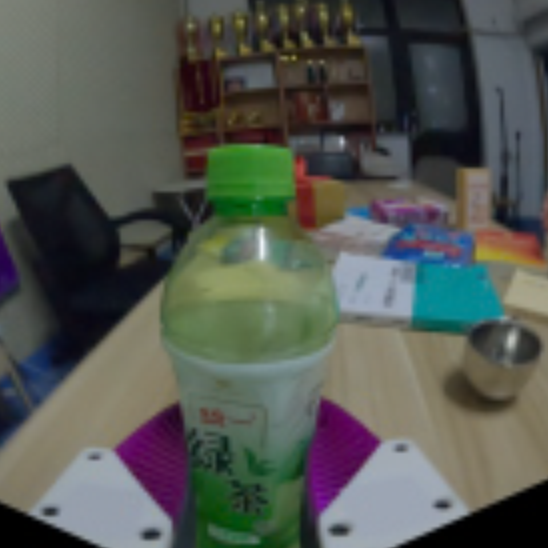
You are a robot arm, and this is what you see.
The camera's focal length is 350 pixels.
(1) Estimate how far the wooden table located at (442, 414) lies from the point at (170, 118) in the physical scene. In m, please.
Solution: Roughly 3.092 m
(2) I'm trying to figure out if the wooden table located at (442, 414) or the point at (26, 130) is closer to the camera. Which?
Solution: The wooden table located at (442, 414)
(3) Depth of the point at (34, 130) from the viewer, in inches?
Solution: Roughly 50.8 in
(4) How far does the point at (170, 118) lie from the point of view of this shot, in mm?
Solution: Roughly 2759 mm
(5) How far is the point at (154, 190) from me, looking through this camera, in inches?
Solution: Roughly 101.9 in
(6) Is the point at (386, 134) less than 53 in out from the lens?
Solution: No
